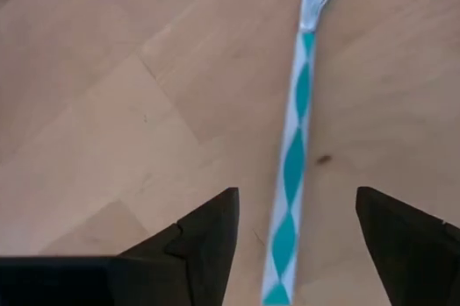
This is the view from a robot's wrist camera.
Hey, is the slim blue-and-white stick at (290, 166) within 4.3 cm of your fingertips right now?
Yep
